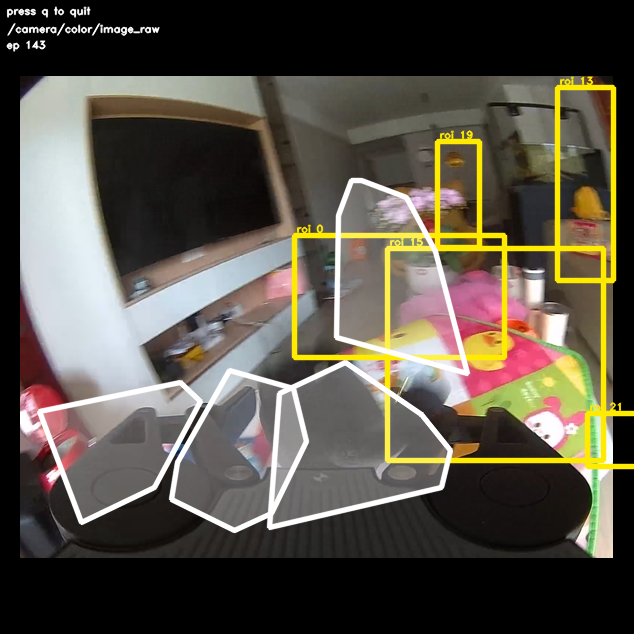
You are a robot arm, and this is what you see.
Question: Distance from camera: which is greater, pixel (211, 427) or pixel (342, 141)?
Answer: Pixel (342, 141)

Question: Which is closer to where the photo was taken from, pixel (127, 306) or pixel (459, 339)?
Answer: Pixel (459, 339)

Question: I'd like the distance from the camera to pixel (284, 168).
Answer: About 2.254 m

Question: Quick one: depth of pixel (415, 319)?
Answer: About 0.754 m

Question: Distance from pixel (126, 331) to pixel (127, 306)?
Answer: About 0.116 m

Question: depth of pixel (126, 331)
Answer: About 1.038 m

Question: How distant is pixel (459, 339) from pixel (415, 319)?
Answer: About 0.217 m

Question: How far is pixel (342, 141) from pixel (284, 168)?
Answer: About 2.837 m

